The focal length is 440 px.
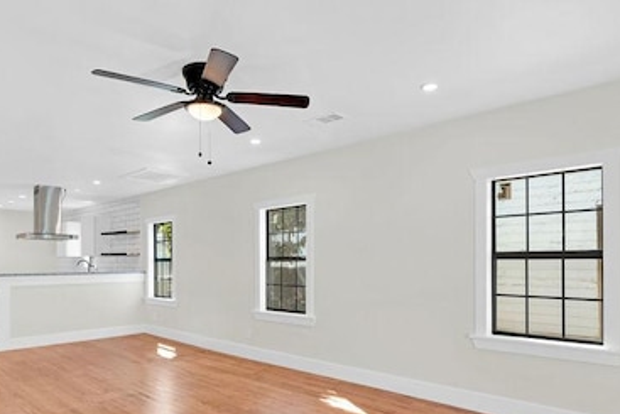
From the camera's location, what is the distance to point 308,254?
17.1 ft

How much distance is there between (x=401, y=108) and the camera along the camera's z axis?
3.89 metres

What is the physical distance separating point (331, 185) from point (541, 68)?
242 cm

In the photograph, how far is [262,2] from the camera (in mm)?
2343

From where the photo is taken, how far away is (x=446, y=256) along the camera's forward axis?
4.04 m

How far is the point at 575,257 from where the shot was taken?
139 inches

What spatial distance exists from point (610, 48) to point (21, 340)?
24.7 ft

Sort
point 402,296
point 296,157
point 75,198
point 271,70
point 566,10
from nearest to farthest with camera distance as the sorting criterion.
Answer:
point 566,10 < point 271,70 < point 402,296 < point 296,157 < point 75,198

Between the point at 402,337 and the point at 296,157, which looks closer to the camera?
the point at 402,337

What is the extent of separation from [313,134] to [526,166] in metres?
1.95

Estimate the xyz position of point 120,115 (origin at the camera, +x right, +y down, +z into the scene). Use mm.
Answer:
(-1656, -769, 3925)

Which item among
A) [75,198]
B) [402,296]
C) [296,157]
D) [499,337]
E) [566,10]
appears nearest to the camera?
[566,10]

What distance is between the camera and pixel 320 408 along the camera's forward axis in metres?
3.74

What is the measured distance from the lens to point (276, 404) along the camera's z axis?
3823 mm

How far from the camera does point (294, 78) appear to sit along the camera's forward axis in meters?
3.23

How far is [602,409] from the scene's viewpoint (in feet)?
10.3

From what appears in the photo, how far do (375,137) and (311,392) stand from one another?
8.73 feet

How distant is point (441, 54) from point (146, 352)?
5.39 metres

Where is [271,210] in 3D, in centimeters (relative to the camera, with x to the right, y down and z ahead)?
(-53, 8, 593)

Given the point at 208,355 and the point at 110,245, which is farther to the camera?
the point at 110,245

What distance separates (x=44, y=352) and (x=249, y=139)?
4.39m

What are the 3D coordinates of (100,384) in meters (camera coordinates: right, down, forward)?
(-2.23, 1.90, 4.40)

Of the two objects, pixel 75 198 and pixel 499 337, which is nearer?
pixel 499 337
